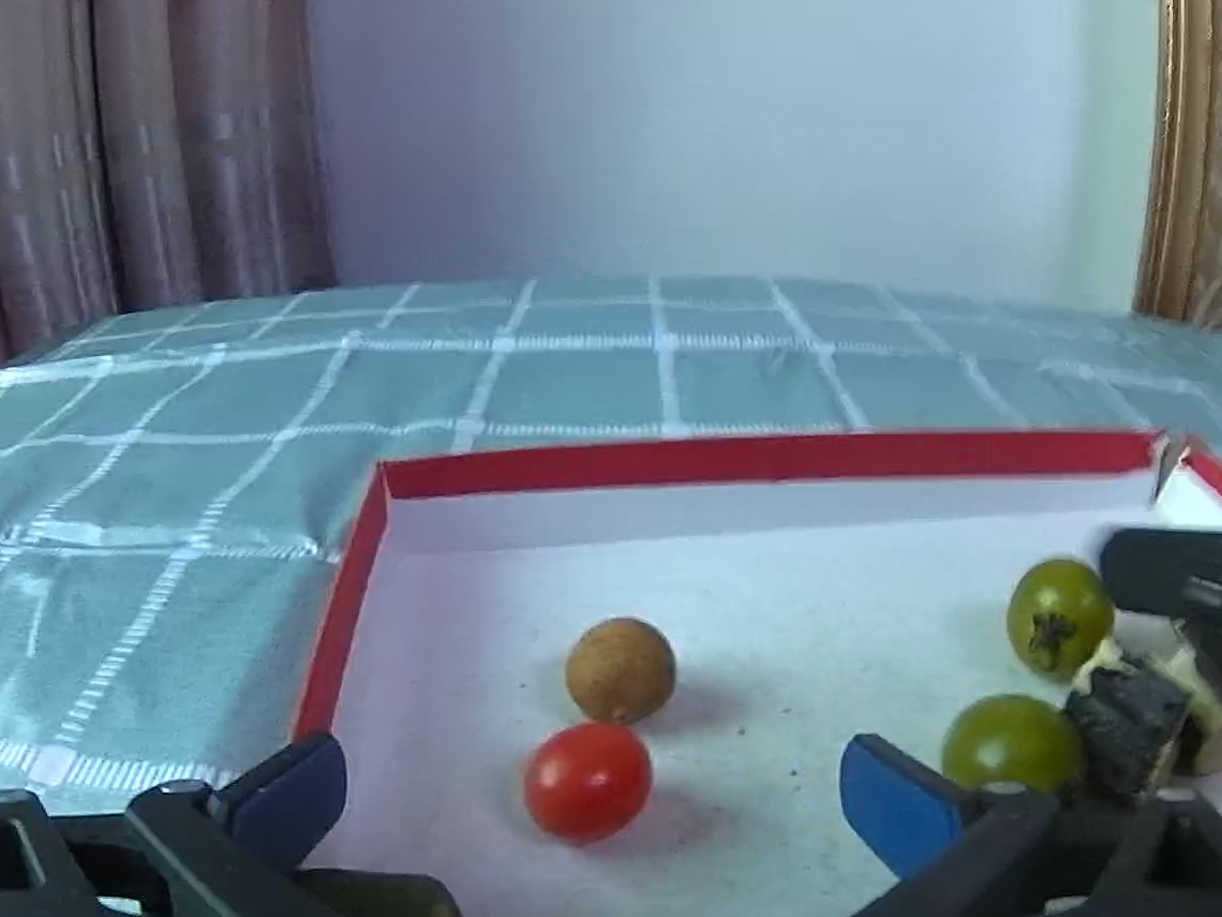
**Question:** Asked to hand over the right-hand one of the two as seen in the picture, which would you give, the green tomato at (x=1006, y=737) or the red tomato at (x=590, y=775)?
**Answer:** the green tomato

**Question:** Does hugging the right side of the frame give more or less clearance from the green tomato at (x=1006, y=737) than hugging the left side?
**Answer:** less

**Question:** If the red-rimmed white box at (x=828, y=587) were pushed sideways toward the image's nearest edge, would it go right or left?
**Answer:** right

